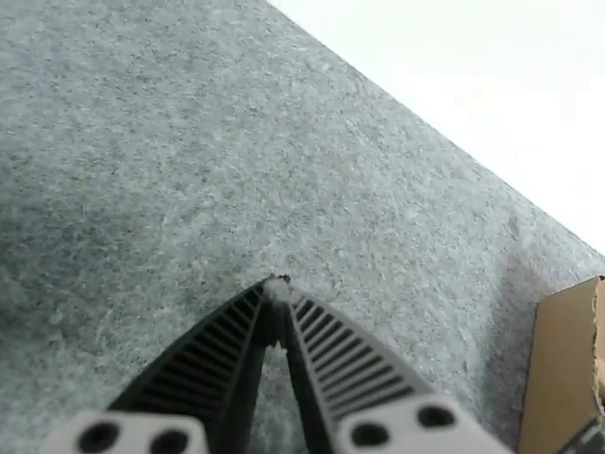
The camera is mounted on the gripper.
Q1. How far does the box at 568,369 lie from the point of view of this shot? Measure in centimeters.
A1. 26.3 cm

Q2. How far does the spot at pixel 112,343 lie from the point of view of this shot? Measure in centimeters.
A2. 18.0 cm

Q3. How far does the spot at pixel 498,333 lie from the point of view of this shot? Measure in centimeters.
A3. 29.9 cm

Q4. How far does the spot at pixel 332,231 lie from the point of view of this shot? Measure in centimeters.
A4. 27.2 cm

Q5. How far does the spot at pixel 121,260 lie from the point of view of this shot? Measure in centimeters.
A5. 19.9 cm

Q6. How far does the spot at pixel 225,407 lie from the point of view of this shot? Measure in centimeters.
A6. 8.5 cm

